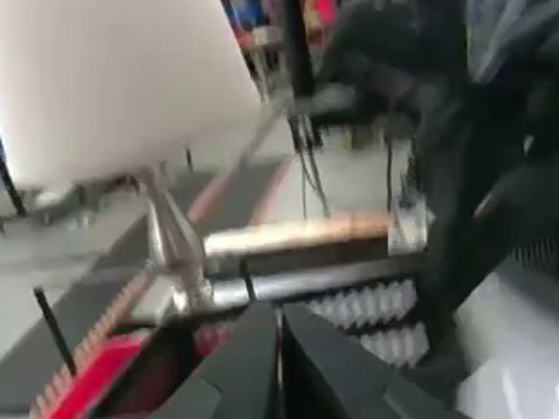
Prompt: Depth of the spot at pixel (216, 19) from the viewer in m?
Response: Measured from the camera, the spot at pixel (216, 19) is 0.483 meters away.

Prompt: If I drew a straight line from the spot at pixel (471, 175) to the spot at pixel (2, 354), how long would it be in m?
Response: The estimated distance from the spot at pixel (2, 354) to the spot at pixel (471, 175) is 2.724 meters.

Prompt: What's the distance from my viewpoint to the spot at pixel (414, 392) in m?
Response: From the viewpoint of this photo, the spot at pixel (414, 392) is 0.071 meters away.

